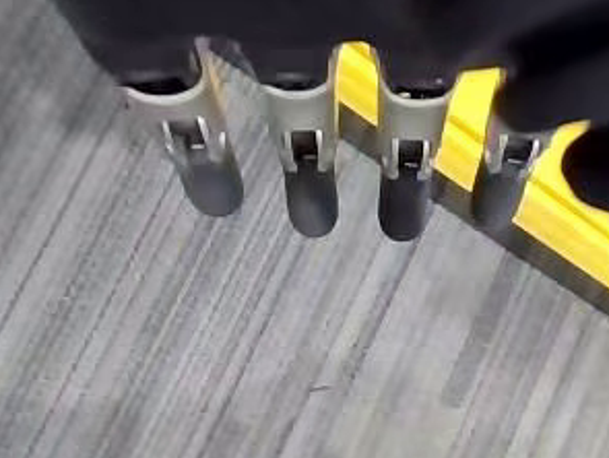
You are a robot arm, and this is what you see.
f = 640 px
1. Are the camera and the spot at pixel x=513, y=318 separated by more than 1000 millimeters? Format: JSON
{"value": false}
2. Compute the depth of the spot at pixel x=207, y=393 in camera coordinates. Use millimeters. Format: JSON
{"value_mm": 597}
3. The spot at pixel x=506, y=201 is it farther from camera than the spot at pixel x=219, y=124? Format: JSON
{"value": true}
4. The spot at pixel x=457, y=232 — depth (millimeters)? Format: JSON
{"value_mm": 658}
